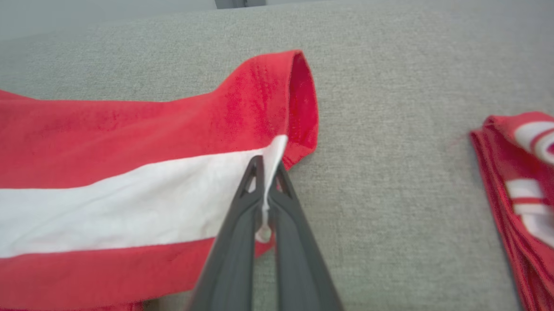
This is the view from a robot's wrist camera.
| real distance the spot at (378, 295) to the spot at (108, 160) | 15.4 centimetres |
| dist the spot at (370, 16) to the spot at (450, 110) | 11.7 centimetres |
| distance camera to the spot at (450, 110) | 15.1 centimetres |
